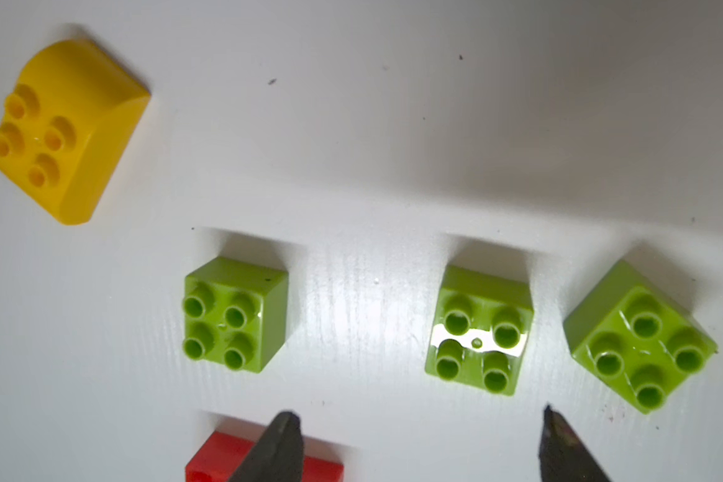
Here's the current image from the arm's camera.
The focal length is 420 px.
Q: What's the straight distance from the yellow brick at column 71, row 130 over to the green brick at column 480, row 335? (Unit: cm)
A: They're about 15.6 centimeters apart.
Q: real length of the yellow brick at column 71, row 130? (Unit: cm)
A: close to 5.6 centimeters
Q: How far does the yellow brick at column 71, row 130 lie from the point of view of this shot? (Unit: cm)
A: Close to 14.5 centimeters.
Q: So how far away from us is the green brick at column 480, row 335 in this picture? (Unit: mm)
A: Approximately 140 millimeters.
